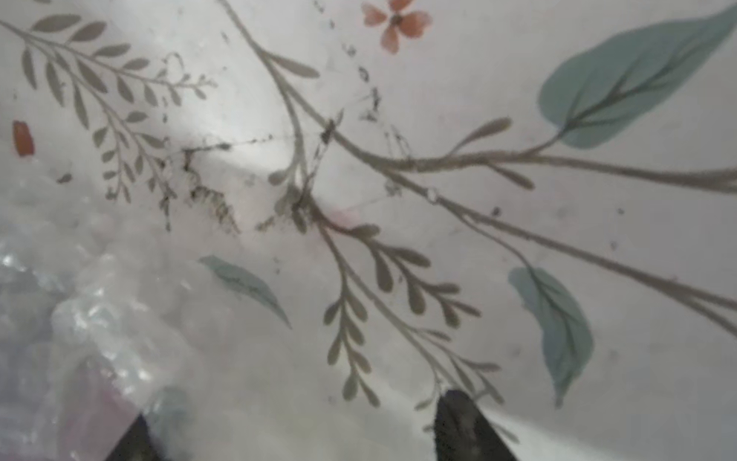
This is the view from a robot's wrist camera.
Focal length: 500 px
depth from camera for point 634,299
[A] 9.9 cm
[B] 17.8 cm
A
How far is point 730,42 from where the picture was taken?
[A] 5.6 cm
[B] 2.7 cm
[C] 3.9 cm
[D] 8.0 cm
D
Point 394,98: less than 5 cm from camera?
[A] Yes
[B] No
B
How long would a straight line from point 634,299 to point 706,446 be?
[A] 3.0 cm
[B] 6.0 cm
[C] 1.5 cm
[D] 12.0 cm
A
